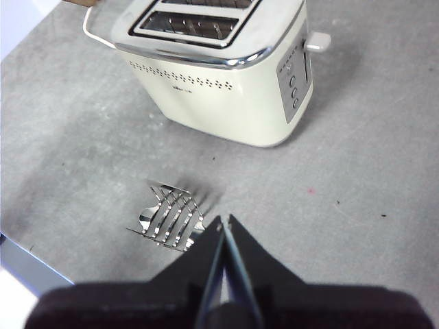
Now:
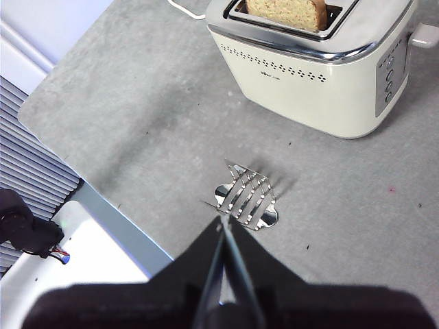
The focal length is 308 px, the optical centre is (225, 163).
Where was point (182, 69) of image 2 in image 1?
[100, 96]
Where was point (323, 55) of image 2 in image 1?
[226, 62]
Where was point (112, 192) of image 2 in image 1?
[23, 234]
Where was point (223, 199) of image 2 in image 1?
[149, 223]
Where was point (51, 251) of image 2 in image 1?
out of view
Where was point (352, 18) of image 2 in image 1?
[248, 27]
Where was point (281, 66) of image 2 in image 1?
[190, 78]
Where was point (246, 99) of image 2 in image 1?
[168, 119]
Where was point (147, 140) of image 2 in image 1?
[63, 171]
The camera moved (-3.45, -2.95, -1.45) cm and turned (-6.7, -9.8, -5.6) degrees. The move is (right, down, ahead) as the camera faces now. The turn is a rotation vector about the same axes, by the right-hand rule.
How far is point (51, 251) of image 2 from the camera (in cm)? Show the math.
In image 1: out of view, so can't triangulate
Estimated depth ≈ 57.9 cm
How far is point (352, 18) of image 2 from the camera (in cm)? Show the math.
In image 1: (248, 27)
Lens distortion: small
With the camera's turn undone = (248, 27) rotated by (6.7, 9.8, 5.6) degrees = (322, -18)
Parallax in y = -18 - 18 = -36 px
Pixels from centre = -18 - 163 = -181 px
Depth = (focal length × move down - pixels from centre × move ahead) / parallax = (308 × (-2.95) - (-181) × (-1.45)) / (-36) = (-908.6 - 262.45) / (-36) = -1171.05 / (-36) = 32.5 cm
